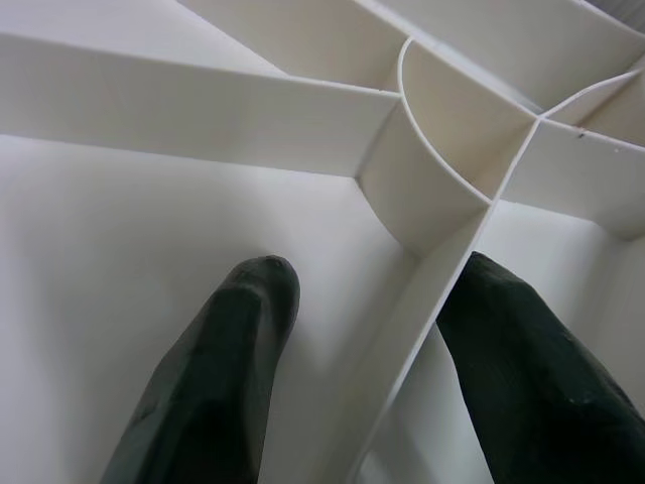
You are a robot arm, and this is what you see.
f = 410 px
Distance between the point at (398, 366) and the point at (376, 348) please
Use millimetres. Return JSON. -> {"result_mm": 21}
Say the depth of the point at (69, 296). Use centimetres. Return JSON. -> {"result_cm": 9.5}
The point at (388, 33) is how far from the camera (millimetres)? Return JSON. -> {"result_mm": 114}
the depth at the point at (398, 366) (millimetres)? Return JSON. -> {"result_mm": 79}
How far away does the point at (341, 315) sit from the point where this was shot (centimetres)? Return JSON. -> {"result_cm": 10.8}
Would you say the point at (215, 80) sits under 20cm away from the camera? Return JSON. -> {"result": true}
